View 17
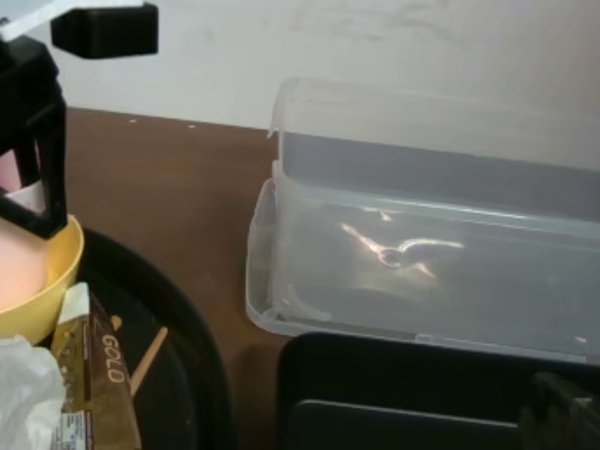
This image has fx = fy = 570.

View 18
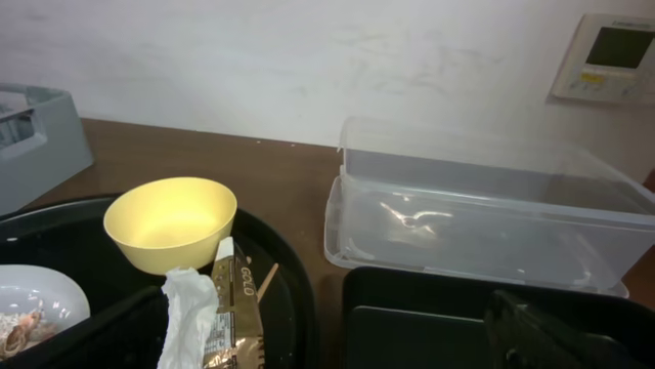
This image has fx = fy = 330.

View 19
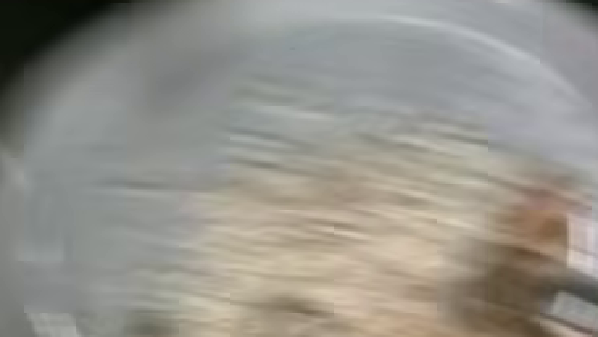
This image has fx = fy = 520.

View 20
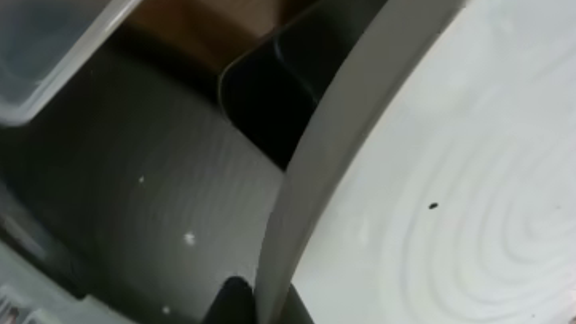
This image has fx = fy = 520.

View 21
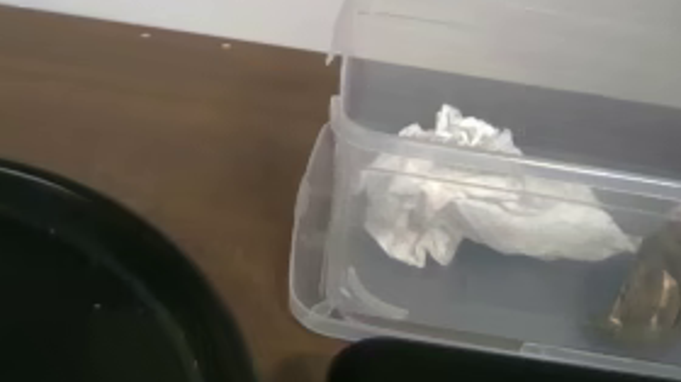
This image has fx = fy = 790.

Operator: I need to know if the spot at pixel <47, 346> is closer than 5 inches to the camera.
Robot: No.
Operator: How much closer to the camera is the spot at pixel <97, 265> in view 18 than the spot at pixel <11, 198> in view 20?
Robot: 6.0 inches.
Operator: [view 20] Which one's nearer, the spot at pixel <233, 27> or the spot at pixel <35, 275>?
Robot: The spot at pixel <233, 27>.
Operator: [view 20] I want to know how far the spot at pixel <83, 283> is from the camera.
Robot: 20.6 inches.
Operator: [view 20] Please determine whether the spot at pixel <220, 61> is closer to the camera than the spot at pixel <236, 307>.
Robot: No.
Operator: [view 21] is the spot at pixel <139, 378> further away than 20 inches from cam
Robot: No.
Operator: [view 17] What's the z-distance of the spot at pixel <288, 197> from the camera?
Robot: 11.8 inches.
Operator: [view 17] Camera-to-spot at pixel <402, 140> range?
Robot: 19.2 inches.
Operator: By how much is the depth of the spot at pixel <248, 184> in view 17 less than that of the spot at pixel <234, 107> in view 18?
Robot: 3.6 inches.
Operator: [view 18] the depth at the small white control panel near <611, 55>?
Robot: 19.9 inches.
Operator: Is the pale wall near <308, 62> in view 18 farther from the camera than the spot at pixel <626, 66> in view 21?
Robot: Yes.
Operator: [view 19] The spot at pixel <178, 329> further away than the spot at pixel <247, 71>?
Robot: Yes.
